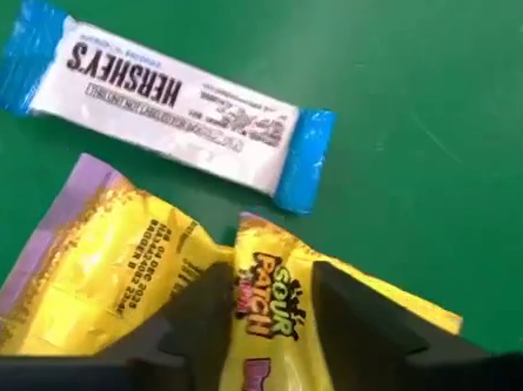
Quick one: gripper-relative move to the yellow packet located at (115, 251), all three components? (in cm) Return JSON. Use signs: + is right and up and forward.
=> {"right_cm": -4.1, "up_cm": 1.5, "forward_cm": -1.1}
